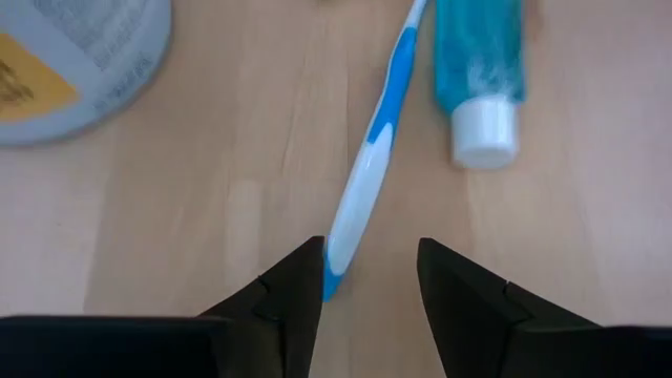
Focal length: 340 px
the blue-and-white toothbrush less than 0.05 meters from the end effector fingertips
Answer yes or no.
yes
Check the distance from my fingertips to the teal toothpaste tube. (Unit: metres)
0.083
